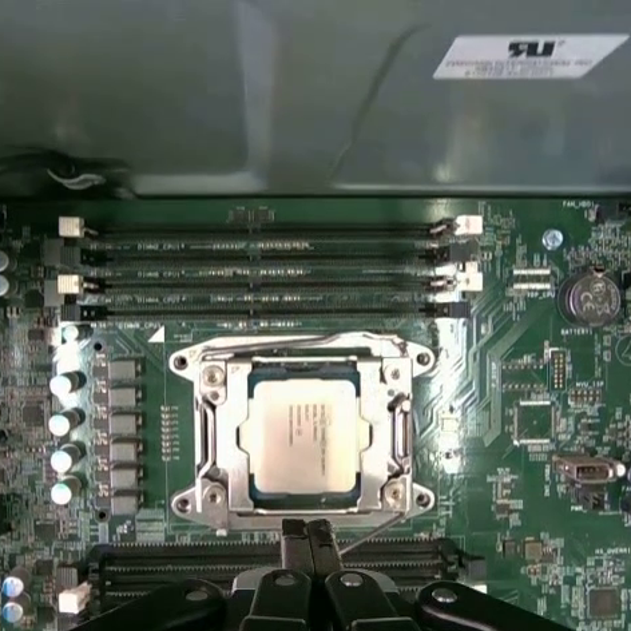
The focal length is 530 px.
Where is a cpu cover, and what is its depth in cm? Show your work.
Position in the image: (302, 357)
Edge pixels: (195, 434), (414, 428)
Size in pixels = √((414 − 195)² + (434 − 428)²) = 219 px
Physical size ≈ 8.3 cm
Depth = focal length × physical size ÷ size in pixels = 530 × 8.3 ÷ 219 = 20.1 cm
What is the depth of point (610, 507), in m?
0.210
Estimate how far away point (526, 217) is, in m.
0.207
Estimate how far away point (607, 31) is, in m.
0.090
